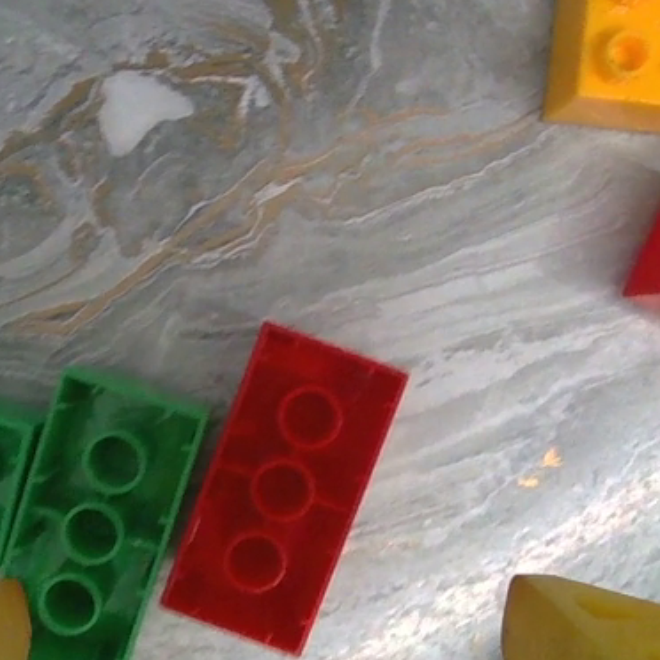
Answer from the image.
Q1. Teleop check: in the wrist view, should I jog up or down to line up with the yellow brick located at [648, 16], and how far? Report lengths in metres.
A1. Move 0.074 m up.

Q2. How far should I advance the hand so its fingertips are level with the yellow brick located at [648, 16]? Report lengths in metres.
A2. 0.089 m in the pointing direction.

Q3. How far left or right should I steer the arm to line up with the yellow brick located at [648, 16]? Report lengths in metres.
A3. Best guess: 0.078 m to the right.

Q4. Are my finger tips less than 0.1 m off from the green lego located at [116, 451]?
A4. Yes

